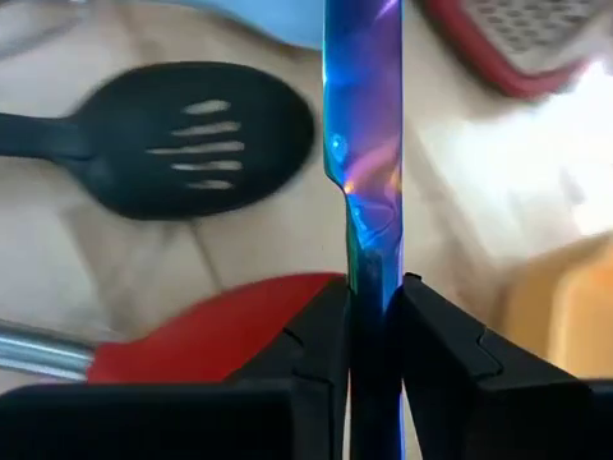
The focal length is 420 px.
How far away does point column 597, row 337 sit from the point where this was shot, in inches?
Close to 9.5 inches.
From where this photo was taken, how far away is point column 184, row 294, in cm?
About 19.0 centimeters from the camera.
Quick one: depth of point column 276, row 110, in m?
Approximately 0.190 meters.
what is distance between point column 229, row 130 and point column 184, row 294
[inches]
Approximately 3.0 inches.
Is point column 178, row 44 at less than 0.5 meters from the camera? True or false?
True.
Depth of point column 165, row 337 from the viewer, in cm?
The depth is 16.9 centimeters.
